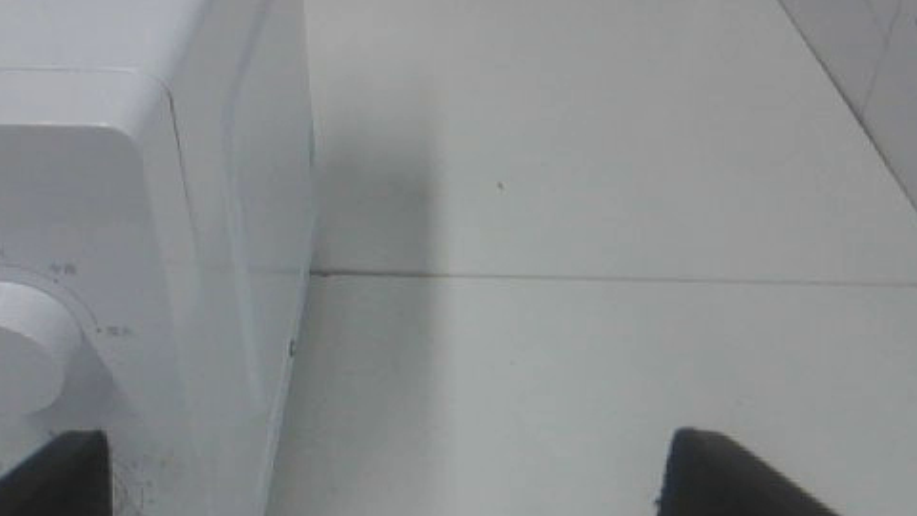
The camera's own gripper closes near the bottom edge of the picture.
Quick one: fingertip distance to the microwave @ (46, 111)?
Roughly 6.7 in.
